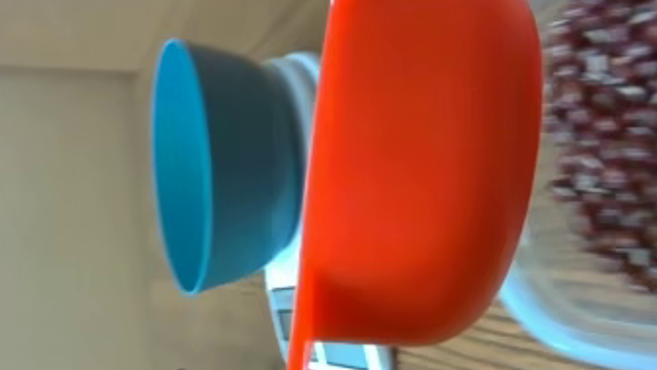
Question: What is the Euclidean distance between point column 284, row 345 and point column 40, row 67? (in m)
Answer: It comes to 0.816 m.

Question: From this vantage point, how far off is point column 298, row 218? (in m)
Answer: The camera is 0.396 m from point column 298, row 218.

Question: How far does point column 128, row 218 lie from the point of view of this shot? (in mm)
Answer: Maybe 1152 mm.

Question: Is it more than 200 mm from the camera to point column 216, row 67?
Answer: yes

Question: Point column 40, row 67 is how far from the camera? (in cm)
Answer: Roughly 108.0 cm.

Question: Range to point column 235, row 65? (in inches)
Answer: Its depth is about 15.0 in.

